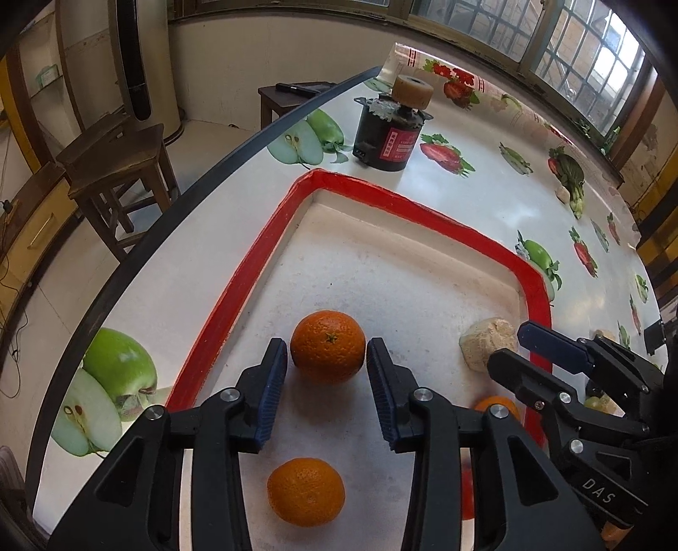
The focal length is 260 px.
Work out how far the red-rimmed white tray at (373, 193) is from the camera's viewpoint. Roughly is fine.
7 inches
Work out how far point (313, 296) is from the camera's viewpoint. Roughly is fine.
6 inches
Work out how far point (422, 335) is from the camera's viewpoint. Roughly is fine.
6 inches
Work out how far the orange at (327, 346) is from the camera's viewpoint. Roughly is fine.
4 inches
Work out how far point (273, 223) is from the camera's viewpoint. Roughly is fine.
6 inches
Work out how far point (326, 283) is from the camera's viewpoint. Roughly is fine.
6 inches
